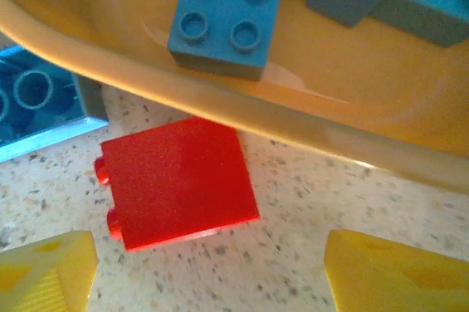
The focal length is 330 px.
- If the gripper pulled the light blue lego at pixel 4,119 sideways toward itself, which way would the light blue lego at pixel 4,119 slide, right or left, from the camera's view?
= right
- If I crop a thin strip at a time from the right side, which of the red lego at pixel 178,181 or the light blue lego at pixel 4,119 stays in the picture longer?
= the light blue lego
- Scanning this photo from bottom to top, which do you reach first, the light blue lego at pixel 4,119 or the red lego at pixel 178,181?
= the red lego
